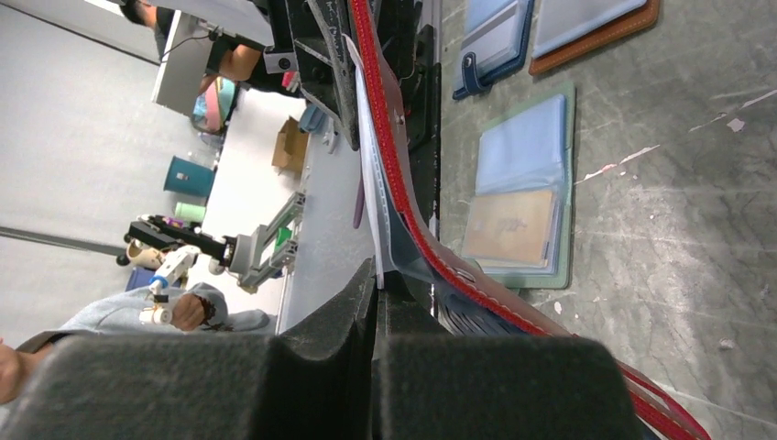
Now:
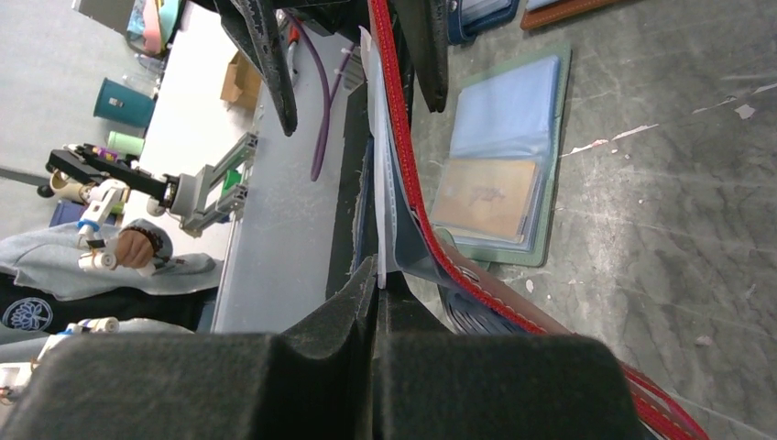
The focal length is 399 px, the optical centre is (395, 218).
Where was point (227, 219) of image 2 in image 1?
[280, 274]
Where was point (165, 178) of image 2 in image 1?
[224, 239]
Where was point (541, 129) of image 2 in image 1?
[554, 161]
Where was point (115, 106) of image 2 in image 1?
[182, 180]
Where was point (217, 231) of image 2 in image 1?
[271, 288]
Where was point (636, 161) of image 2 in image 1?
[643, 180]
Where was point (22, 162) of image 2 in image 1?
[105, 236]
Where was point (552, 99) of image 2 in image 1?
[561, 133]
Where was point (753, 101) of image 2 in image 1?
[742, 115]
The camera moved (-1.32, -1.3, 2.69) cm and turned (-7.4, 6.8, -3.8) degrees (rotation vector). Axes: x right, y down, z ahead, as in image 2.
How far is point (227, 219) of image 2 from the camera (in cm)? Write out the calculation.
Match in image 1: (280, 274)
Lens distortion: small
With the camera's turn undone = (280, 274) rotated by (7.4, -6.8, 3.8) degrees = (226, 214)
Shift in y = 214 - 219 = -5 px, too small to triangulate
Depth by eye ≈ 97.9 cm
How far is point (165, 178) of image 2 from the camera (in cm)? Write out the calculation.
Match in image 1: (224, 239)
Lens distortion: small
With the camera's turn undone = (224, 239) rotated by (7.4, -6.8, 3.8) degrees = (165, 173)
Shift in y = 173 - 178 = -5 px, too small to triangulate
Depth by eye ≈ 101.5 cm
